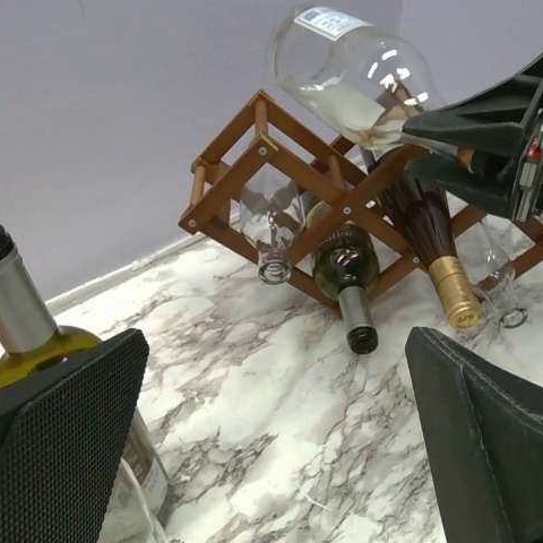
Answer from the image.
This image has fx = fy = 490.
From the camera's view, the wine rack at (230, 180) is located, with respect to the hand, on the left.
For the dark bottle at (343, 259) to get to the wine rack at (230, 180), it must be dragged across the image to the left.
